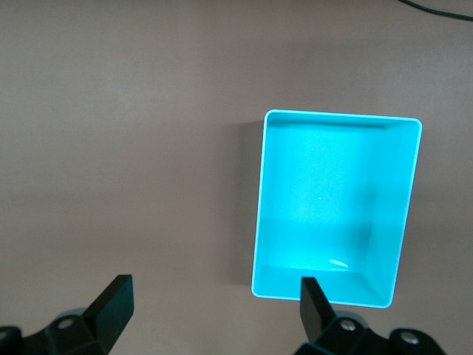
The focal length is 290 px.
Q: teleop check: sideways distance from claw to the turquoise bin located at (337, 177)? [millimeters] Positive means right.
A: 204
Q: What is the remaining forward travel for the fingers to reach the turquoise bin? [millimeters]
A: 387
